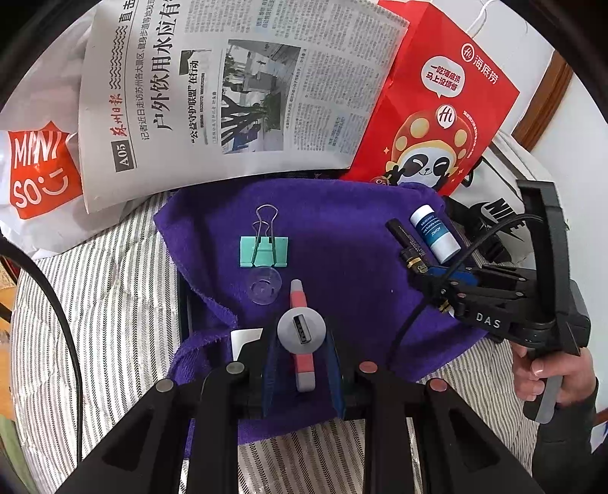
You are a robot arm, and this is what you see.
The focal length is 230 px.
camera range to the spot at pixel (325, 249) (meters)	0.233
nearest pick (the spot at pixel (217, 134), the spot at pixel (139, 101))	spot at pixel (139, 101)
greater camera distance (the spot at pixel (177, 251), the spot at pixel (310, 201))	spot at pixel (310, 201)
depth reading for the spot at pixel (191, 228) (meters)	0.174
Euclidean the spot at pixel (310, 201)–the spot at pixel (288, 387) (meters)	0.182
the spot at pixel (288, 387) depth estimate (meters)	0.155
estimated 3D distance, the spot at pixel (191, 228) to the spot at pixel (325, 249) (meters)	0.129
